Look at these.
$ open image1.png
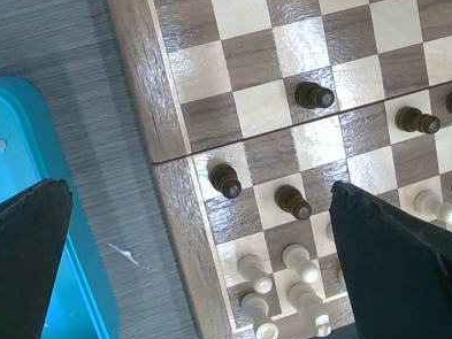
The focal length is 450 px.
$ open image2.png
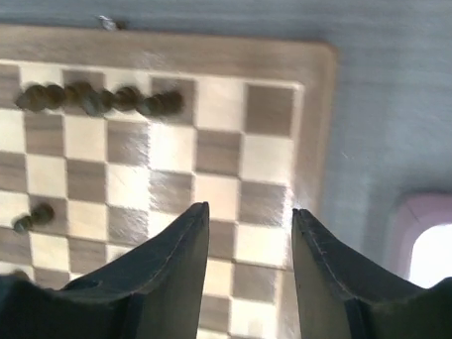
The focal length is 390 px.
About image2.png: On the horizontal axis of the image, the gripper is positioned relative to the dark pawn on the right.
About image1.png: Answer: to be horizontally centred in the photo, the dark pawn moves left.
